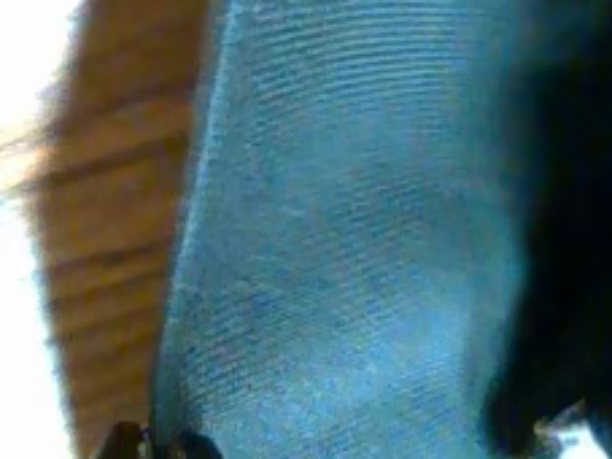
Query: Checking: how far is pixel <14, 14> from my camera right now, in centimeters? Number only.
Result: 9.7
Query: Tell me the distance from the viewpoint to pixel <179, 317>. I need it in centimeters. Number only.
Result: 11.8
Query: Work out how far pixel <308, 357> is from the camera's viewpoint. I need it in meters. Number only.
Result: 0.131
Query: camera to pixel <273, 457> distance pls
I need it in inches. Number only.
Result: 5.3
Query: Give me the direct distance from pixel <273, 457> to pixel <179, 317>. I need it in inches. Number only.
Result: 1.2
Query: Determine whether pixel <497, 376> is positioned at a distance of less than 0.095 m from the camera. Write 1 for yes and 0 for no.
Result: 0
